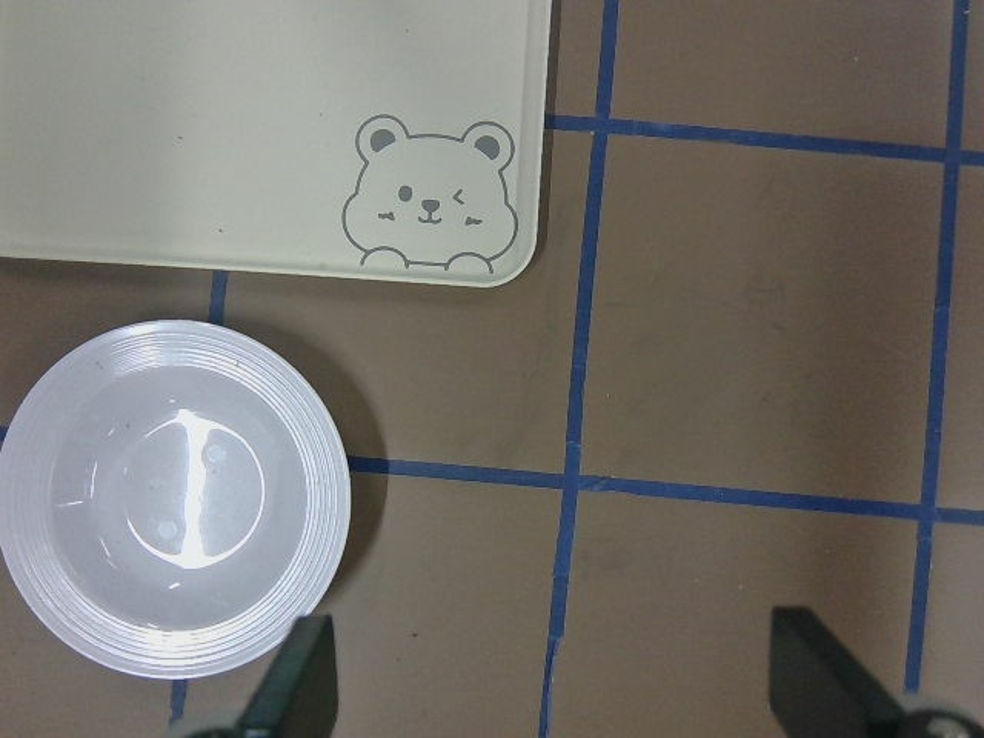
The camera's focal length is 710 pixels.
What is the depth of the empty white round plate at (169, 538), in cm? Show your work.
Actual size: about 22.7 cm
Edge pixels: (175, 320), (175, 678)
Size in the image = 678 - 320 = 358 px
Depth = focal length * actual size / size in the image = 710 * 22.7 / 358 = 45.0 cm
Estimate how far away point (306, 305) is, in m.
0.478
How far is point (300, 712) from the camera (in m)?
0.121
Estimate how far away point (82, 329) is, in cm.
47.6
